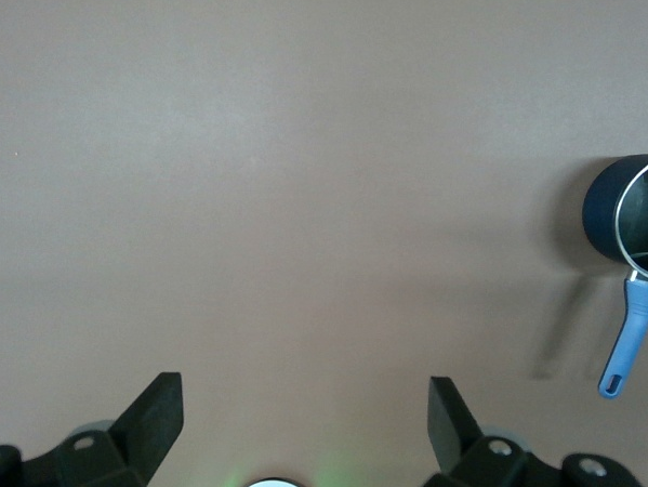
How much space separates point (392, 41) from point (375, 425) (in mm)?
588

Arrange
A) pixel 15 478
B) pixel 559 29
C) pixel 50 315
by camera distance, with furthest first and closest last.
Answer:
pixel 50 315, pixel 559 29, pixel 15 478

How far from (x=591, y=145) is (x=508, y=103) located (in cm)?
13.6

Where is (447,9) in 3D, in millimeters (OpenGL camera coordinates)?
(170, 322, -568)

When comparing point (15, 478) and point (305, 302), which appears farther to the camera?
point (305, 302)

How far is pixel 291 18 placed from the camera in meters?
0.577

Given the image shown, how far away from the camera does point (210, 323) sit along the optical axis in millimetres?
659

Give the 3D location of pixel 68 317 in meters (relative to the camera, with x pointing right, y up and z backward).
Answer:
(-0.403, -0.117, -0.665)

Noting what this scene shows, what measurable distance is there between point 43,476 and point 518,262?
638 mm

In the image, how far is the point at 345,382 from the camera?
67.0 cm

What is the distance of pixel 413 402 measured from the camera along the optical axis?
0.671 m

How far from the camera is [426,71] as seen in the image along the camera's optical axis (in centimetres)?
58.4

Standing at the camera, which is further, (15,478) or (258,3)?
(258,3)

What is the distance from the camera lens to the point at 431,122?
1.954 feet

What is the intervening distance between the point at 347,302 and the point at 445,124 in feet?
0.980

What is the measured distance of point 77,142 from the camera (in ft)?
2.023

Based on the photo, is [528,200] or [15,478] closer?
[15,478]

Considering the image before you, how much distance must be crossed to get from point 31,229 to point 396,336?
22.92 inches

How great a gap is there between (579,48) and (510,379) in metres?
0.500

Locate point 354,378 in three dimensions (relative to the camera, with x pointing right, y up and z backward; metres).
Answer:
(0.048, -0.215, -0.668)

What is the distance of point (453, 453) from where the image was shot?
11.9 centimetres

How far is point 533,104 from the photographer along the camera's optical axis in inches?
23.08

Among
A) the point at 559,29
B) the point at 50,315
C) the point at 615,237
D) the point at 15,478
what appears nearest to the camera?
the point at 15,478
